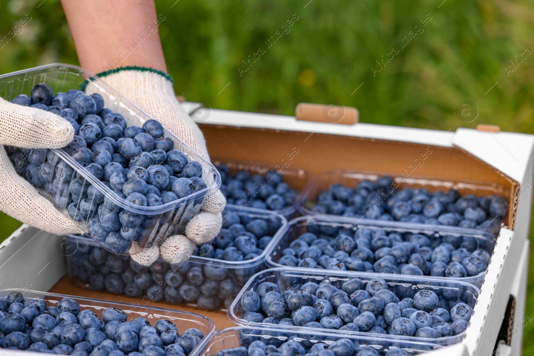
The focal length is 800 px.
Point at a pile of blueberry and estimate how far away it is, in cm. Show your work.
Position in the image: (360, 308)
Endpoints: (240, 300), (472, 312)
Size in the image = √((472 - 240)² + (312 - 300)²) = 232 px
Physical size ≈ 16.5 cm
Depth = focal length × physical size / size in the image = 800 × 16.5 / 232 = 56.9 cm
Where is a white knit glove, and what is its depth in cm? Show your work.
Position in the image: (187, 131)
Endpoints: (147, 70), (191, 254)
Size in the image = √((191 - 147)² + (254 - 70)²) = 189 px
Physical size ≈ 15.5 cm
Depth = focal length × physical size / size in the image = 800 × 15.5 / 189 = 65.6 cm
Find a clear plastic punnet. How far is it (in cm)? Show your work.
Position in the image: (338, 280)
Endpoints: (238, 294), (473, 305)
Size in the image = √((473 - 238)² + (305 - 294)²) = 235 px
Physical size ≈ 17.4 cm
Depth = focal length × physical size / size in the image = 800 × 17.4 / 235 = 59.2 cm
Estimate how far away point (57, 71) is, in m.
0.654
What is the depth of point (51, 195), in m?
0.577
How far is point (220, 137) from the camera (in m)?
0.794
